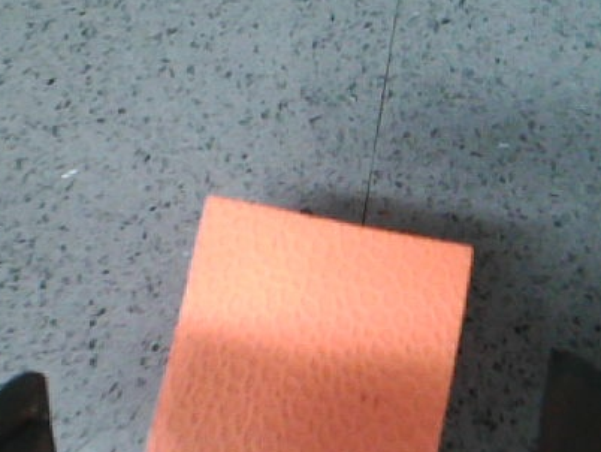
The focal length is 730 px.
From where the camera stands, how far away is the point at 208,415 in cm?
15.6

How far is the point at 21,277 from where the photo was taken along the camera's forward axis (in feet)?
0.750

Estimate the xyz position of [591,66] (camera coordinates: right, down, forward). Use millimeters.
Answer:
(90, -49, 231)

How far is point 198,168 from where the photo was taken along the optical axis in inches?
9.15

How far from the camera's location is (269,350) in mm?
159

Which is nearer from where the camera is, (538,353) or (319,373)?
(319,373)

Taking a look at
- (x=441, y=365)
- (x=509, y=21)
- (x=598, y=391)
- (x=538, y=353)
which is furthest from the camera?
(x=509, y=21)

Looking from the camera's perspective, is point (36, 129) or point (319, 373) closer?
point (319, 373)

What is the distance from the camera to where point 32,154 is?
0.237 m

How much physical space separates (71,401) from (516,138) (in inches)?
6.17

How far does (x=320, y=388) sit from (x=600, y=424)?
69mm

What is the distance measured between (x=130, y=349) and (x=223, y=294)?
73 millimetres

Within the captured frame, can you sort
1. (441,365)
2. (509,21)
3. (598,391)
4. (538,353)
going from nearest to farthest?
(598,391) → (441,365) → (538,353) → (509,21)

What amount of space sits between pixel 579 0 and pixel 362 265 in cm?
13.2

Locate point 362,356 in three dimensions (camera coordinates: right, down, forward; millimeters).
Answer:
(13, 28, 157)

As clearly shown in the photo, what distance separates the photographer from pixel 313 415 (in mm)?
155

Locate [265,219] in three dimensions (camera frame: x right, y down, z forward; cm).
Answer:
(-0.8, -0.2, 16.6)

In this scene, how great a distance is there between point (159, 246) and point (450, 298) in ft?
0.340

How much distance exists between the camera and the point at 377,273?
16.1 centimetres

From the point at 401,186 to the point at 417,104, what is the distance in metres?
0.027

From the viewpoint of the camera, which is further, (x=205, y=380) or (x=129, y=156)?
(x=129, y=156)

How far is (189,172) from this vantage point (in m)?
0.232

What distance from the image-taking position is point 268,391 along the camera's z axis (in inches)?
6.17
